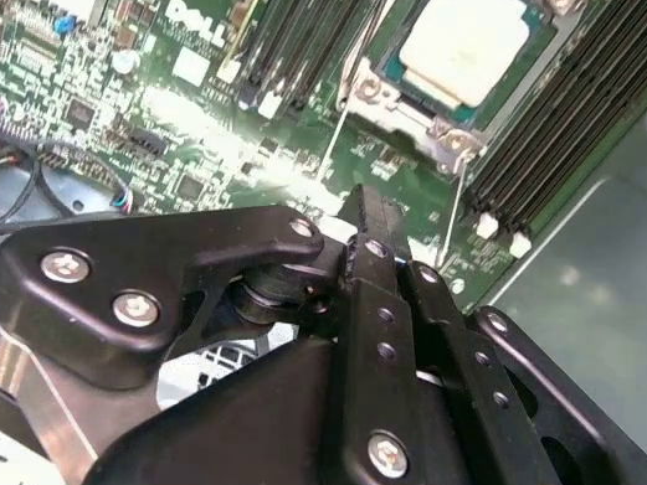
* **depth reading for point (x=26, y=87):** 22.3 cm
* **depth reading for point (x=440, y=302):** 12.1 cm
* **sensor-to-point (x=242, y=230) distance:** 10.6 cm
